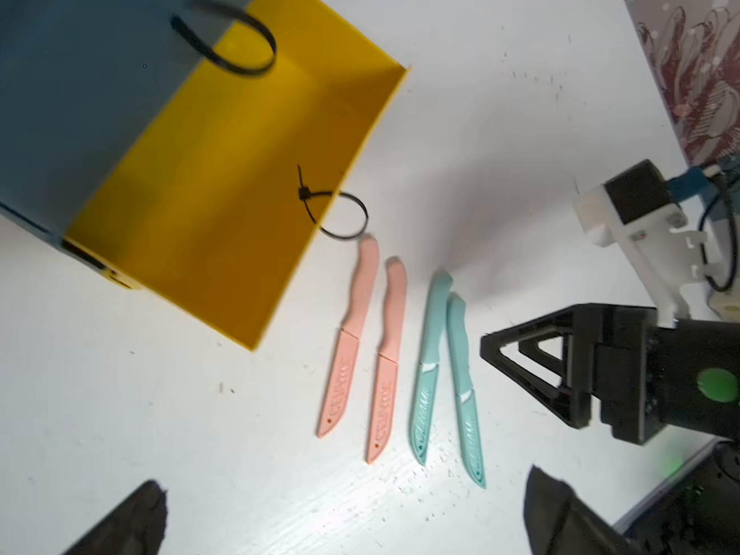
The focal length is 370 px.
The spot at (x=682, y=382) further away than the spot at (x=243, y=391)?
Answer:
No
The spot at (x=45, y=463) further away than the spot at (x=626, y=32)?
Answer:
No
The spot at (x=493, y=294) further away than the spot at (x=95, y=390)?
Answer:
Yes
Can you tell how far the spot at (x=393, y=266) is from the camera?
Answer:
About 0.364m
Taking depth into account, what's the distance between the spot at (x=682, y=382) and the spot at (x=95, y=390)?
Answer:
About 0.367m
